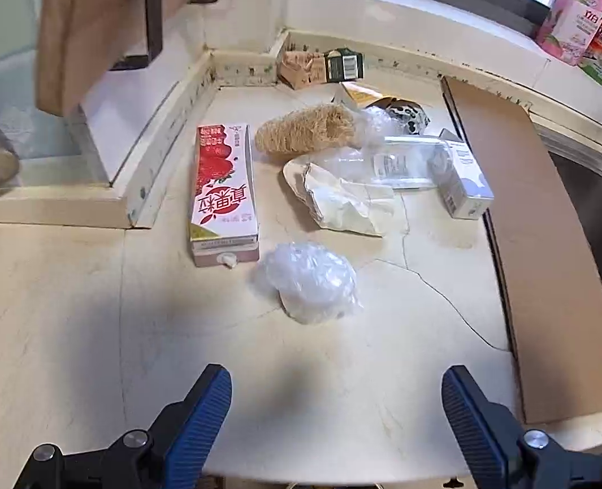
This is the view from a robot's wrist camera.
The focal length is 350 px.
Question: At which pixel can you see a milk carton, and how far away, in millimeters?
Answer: <223, 195>, 272 millimetres

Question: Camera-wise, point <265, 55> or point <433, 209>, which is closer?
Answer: Point <433, 209>.

